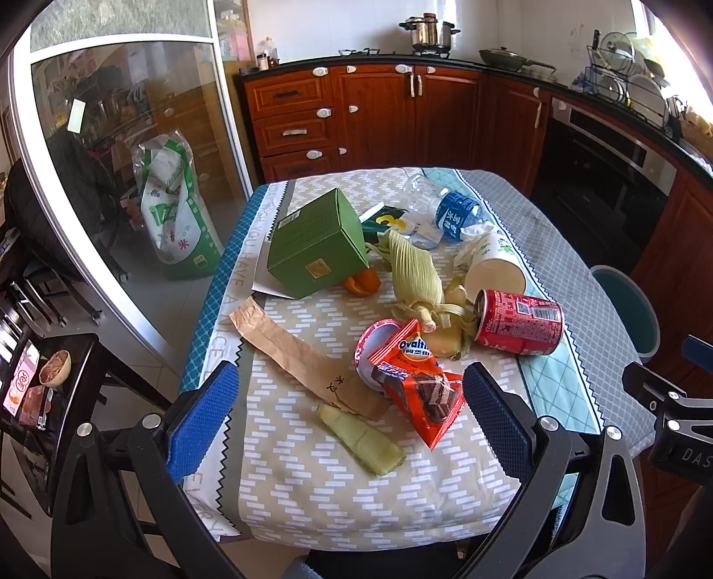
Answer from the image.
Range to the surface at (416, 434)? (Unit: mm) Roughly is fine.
207 mm
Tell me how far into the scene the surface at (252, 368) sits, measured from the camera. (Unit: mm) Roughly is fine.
262 mm
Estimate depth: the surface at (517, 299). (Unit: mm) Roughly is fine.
232 mm
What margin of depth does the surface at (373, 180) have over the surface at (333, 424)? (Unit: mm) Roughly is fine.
309 mm
